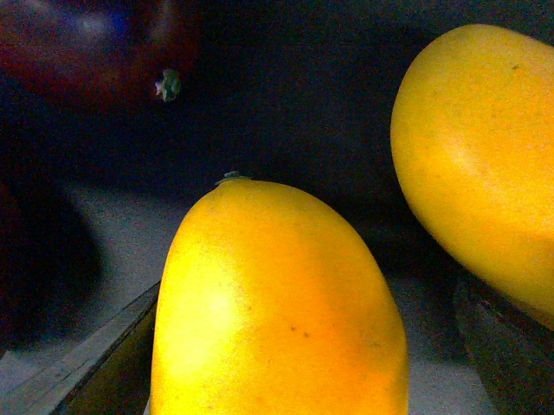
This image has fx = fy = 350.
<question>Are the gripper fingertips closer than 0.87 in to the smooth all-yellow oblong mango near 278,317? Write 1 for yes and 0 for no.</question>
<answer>0</answer>
